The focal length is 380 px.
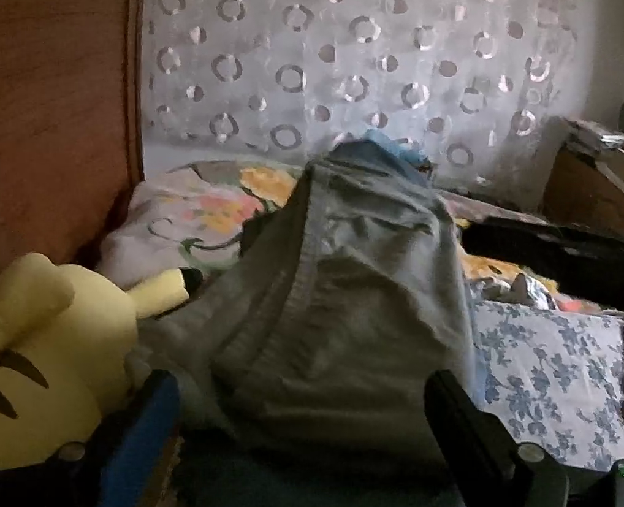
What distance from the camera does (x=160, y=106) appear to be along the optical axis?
1751mm

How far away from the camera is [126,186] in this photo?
974mm

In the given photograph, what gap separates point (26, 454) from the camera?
23.1cm

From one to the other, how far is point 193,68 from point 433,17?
3.939ft

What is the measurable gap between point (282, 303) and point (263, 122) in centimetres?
177.4

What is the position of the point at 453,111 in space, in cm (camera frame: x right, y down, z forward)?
(73.2, -74.9, 179.1)

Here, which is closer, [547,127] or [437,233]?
[437,233]

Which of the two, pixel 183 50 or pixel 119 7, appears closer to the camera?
pixel 119 7

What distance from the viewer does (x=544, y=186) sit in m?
1.952

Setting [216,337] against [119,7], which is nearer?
[216,337]

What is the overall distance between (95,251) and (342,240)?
2.654ft

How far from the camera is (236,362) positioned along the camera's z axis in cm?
16.7

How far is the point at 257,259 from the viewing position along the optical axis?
0.245m

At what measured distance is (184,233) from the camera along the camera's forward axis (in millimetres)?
752

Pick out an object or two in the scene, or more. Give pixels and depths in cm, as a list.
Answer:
- yellow plush (34, 360): 31.0 cm

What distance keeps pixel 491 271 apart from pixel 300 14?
142.6 cm

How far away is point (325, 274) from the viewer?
225mm

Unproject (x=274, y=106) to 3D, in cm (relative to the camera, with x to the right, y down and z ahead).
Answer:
(-18.2, -72.8, 178.5)
